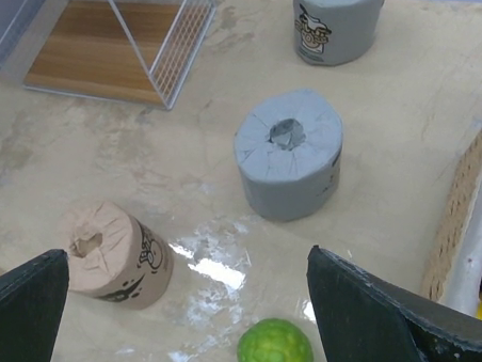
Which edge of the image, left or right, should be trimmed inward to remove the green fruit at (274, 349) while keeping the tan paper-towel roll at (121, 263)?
Right.
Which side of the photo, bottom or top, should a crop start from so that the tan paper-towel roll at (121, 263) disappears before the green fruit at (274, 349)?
Top.
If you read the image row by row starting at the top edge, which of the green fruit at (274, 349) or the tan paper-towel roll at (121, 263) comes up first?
The tan paper-towel roll.
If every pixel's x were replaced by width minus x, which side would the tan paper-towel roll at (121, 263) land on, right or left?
Right.
